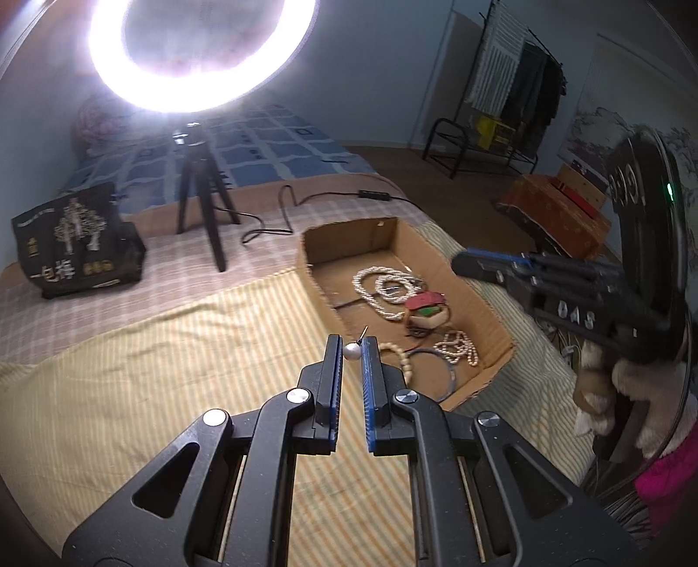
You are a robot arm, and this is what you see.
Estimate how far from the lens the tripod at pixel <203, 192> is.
It's 11.9 in away.

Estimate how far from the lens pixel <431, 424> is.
It's 2.6 in away.

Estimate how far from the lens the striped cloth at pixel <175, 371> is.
It's 9.0 in away.

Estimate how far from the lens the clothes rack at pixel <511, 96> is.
It's 60.9 in away.

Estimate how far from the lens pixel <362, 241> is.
It's 15.6 in away.

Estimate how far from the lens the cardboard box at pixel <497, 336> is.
It's 11.2 in away.

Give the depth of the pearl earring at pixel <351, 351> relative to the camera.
Its depth is about 4.8 in.

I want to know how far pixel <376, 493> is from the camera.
Estimated at 7.4 in.

